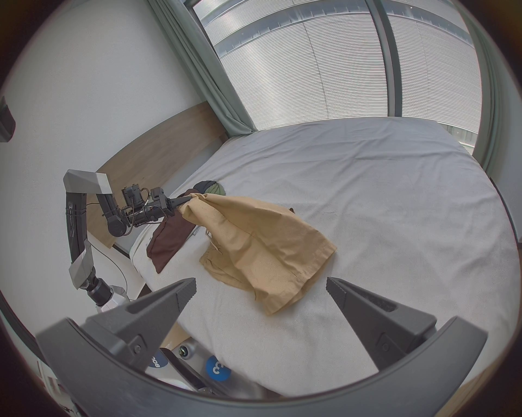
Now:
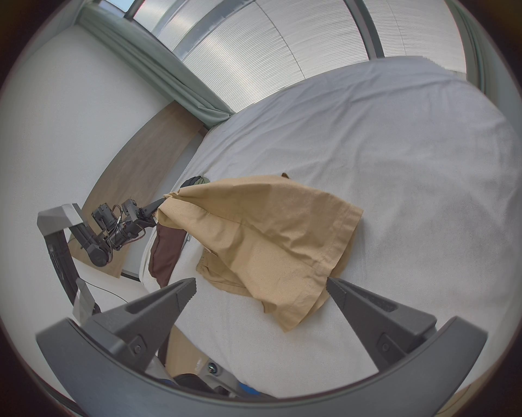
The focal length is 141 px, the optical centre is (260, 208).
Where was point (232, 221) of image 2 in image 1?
[245, 231]
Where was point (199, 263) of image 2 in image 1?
[203, 256]
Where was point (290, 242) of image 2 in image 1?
[285, 256]
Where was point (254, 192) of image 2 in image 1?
[268, 216]
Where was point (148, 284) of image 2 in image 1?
[139, 263]
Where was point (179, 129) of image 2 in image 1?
[203, 129]
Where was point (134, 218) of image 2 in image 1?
[163, 206]
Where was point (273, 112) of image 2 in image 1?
[292, 145]
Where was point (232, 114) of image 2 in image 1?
[254, 131]
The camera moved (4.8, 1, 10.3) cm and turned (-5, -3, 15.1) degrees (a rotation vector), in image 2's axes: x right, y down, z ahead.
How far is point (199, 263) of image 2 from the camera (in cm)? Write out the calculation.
In image 1: (203, 256)
Lens distortion: too large to triangulate
Depth ≈ 35.9 cm
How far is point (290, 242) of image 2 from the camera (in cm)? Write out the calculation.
In image 1: (285, 256)
Lens distortion: small
With the camera's turn undone = (285, 256) rotated by (5, 3, -15.1) degrees = (302, 234)
Parallax in x = 302 − 290 = 12 px
Pixels from centre = 302 − 260 = 42 px
Depth = (focal length × move right − pixels from centre × move ahead) ÷ parallax = (141 × 4.8 − 42 × 10.3) ÷ 12 = (676.8 − 432.6) ÷ 12 = 244.2 ÷ 12 = 20.3 cm
